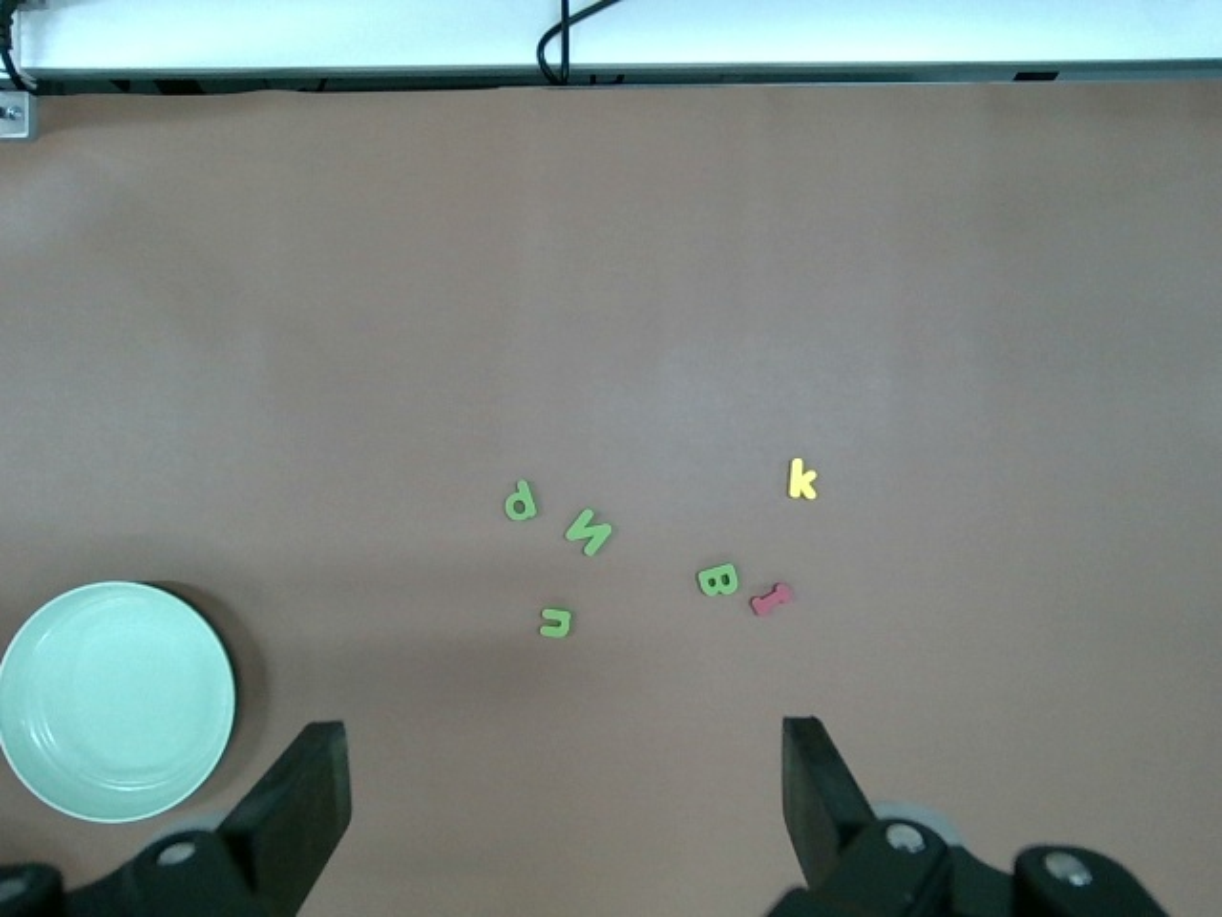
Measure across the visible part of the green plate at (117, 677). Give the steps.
True size ≈ 19.6 cm
Edge pixels: (117, 583), (117, 820)
Size in pixels = 820 − 583 = 237 px
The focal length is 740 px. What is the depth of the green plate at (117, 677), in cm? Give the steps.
Distance from the camera = focal length × true size ÷ size in pixels = 740 × 19.6 ÷ 237 = 61.2 cm
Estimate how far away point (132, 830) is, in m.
0.631
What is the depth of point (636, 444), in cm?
63.3
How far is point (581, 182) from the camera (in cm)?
63.6
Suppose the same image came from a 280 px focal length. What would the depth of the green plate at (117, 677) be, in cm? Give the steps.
Distance from the camera = focal length × true size ÷ size in pixels = 280 × 19.6 ÷ 237 = 23.2 cm
